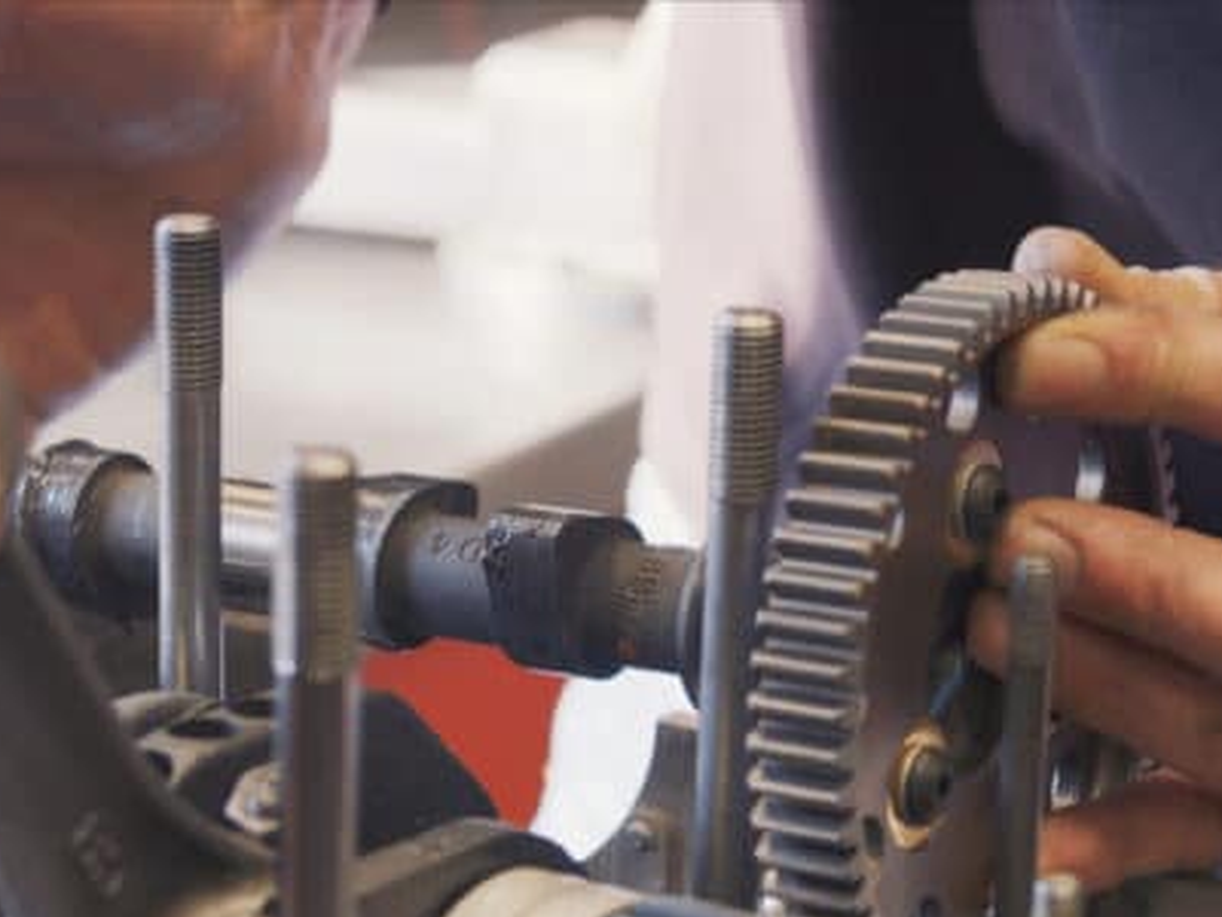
**How far apart are the bolt at [193, 453] and the timing gear at [896, 631] in real space, point to point?
A) 52 cm
B) 8 cm
C) 15 cm
D) 28 cm**
C)

